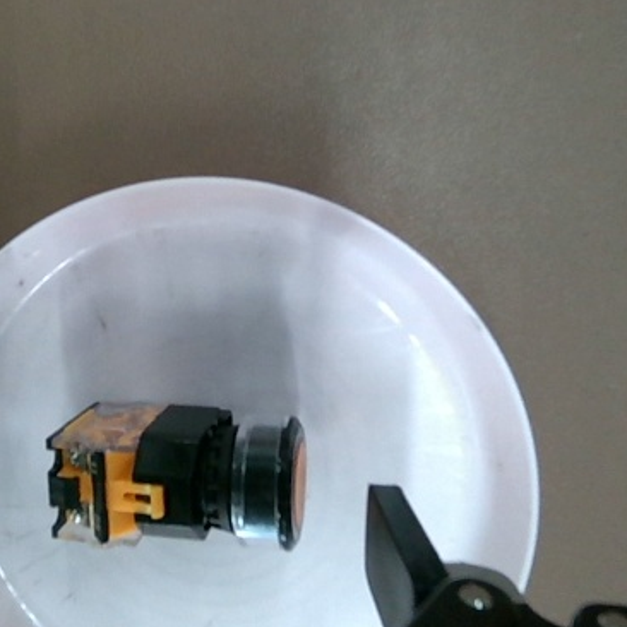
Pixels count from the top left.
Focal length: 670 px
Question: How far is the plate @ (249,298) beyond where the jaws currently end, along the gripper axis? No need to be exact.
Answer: Roughly 4 centimeters ahead of the tips.

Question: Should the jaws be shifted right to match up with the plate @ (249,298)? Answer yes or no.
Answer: Yes

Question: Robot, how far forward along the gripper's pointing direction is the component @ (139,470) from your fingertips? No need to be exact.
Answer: Approx. 1 centimeter.

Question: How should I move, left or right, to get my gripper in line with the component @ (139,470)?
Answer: Hmm, left.

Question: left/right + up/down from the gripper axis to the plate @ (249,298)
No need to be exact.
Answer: It's 2 centimeters right and 4 centimeters up.

